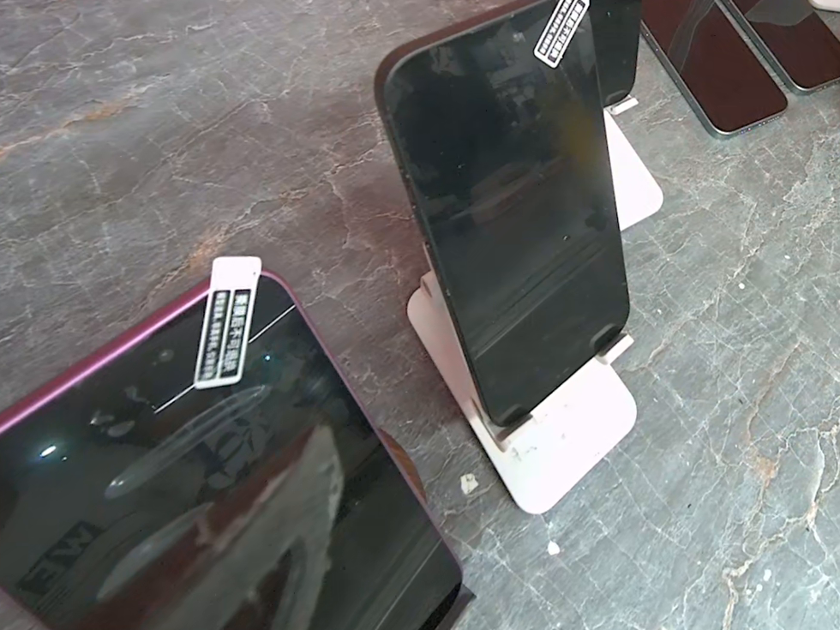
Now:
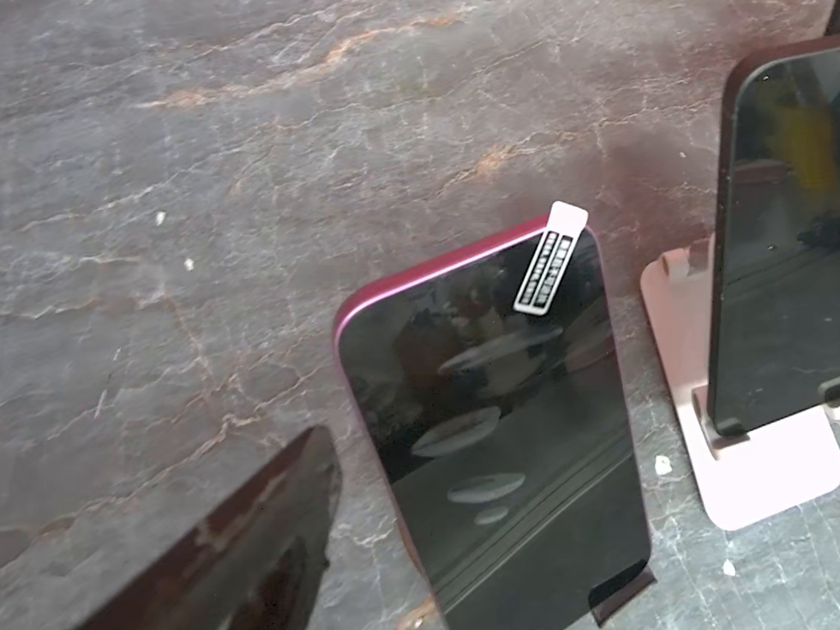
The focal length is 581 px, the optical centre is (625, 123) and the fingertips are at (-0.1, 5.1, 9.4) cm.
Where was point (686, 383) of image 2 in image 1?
[467, 394]
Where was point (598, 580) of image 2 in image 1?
[414, 629]
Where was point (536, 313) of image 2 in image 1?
[226, 383]
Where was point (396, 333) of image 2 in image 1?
[48, 474]
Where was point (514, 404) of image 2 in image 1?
[228, 490]
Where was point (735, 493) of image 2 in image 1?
[536, 474]
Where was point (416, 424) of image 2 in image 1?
[99, 570]
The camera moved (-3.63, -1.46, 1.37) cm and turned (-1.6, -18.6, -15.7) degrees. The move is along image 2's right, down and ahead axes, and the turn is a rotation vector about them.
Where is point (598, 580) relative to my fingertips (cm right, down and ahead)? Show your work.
Match in image 1: (414, 629)
Lens distortion: small
Without the rotation = (414, 629) rotated by (1.6, 18.6, 15.7) degrees = (501, 515)
Shift in x = 501 − 598 = -97 px
Pixels from centre = 501 − 625 = -124 px
Depth = (focal length × move right − pixels from centre × move ahead) ÷ shift = (581 × (-3.63) − (-124) × 1.37) ÷ (-97) = (-2109.03 − (-169.88)) ÷ (-97) = -1939.15 ÷ (-97) = 20.0 cm
Right of the camera ≈ -0.9 cm
Down from the camera ≈ 14.8 cm
Offset = (right, down, depth) − fingertips = (-0.9, 14.8, 20.0) − (-0.1, 5.1, 9.4) = (-0.8, 9.7, 10.6) cm
Would the fingertips close on that exact spot? no
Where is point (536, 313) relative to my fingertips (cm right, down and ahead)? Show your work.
Match in image 1: (226, 383)
Lens distortion: small
Without the rotation = (226, 383) rotated by (1.6, 18.6, 15.7) degrees = (419, 251)
Shift in x = 419 − 536 = -117 px
Pixels from centre = 419 − 625 = -206 px
Depth = (focal length × move right − pixels from centre × move ahead) ÷ shift = (581 × (-3.63) − (-206) × 1.37) ÷ (-117) = (-2109.03 − (-282.22)) ÷ (-117) = -1826.81 ÷ (-117) = 15.6 cm
Right of the camera ≈ -2.4 cm
Down from the camera ≈ 4.8 cm
Offset = (right, down, depth) − fingertips = (-2.4, 4.8, 15.6) − (-0.1, 5.1, 9.4) = (-2.3, -0.3, 6.2) cm
Would the fingertips close on that exact spot? no
